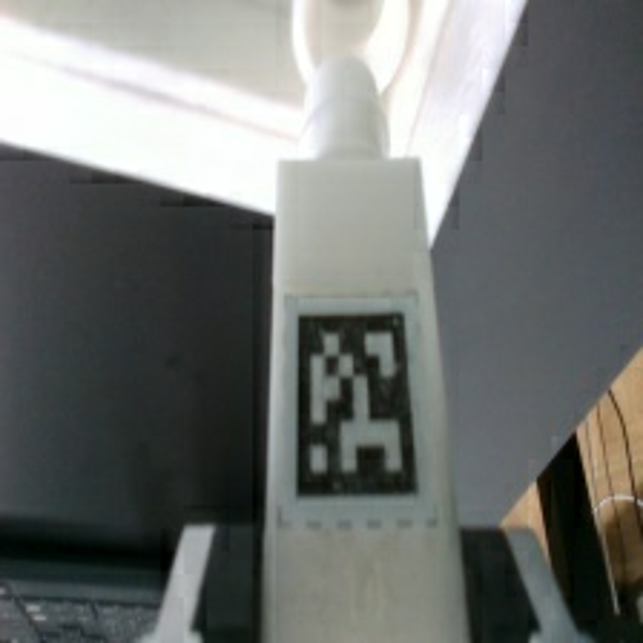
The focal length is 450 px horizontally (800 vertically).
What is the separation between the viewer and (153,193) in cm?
19.7

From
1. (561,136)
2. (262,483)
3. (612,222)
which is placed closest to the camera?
(561,136)

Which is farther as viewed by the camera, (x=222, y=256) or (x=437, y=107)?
(x=222, y=256)

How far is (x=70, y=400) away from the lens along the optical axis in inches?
10.78

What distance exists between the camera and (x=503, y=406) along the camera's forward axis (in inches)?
11.42

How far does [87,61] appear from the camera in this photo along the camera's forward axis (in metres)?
0.133

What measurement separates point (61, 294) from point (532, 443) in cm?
29.4

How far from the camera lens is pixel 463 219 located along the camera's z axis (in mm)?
209

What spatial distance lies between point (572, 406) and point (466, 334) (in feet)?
0.311

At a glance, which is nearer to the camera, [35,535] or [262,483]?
[262,483]

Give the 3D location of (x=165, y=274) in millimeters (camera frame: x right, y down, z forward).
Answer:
(-79, -12, 222)

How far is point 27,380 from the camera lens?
0.263m

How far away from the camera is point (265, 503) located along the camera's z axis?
0.354 metres

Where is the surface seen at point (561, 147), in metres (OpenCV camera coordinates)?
(0.098, -0.040, 0.190)

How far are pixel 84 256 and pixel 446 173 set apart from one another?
0.166 meters

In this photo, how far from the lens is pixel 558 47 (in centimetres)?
16.8

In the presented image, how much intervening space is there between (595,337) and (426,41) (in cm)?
18.3
